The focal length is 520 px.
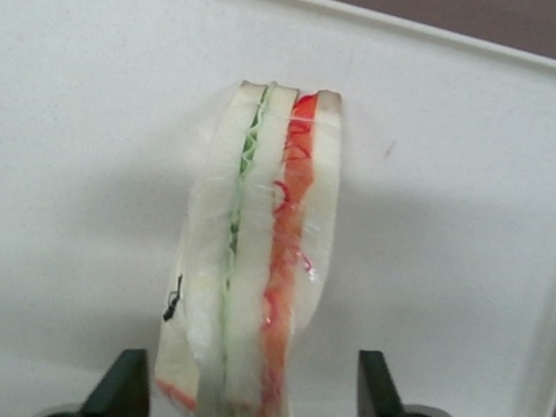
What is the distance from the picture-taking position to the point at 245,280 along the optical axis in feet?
0.589

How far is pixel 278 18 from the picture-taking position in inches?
8.86

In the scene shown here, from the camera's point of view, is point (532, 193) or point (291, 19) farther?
point (532, 193)

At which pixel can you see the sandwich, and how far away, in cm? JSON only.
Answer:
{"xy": [256, 264], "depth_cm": 18.1}

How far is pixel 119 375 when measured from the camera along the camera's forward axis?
139mm

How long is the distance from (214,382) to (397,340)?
11.8 cm

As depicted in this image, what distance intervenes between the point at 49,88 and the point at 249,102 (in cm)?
8.5

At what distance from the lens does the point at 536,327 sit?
0.268 metres

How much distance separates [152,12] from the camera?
8.64 inches

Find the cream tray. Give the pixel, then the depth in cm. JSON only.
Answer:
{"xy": [23, 141], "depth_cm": 22.4}

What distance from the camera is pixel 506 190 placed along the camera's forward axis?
0.251 metres

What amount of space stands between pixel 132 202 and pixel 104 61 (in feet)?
0.202

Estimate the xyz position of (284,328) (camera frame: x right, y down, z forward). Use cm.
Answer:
(0.2, 4.1, 17.7)

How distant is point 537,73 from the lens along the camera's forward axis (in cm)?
24.1

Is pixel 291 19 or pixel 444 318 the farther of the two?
pixel 444 318

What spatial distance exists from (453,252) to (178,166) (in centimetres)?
13.8

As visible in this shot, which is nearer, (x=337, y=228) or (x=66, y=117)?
(x=66, y=117)

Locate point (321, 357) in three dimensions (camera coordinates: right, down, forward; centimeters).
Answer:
(2.2, 7.4, 26.0)

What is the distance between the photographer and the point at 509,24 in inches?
9.30
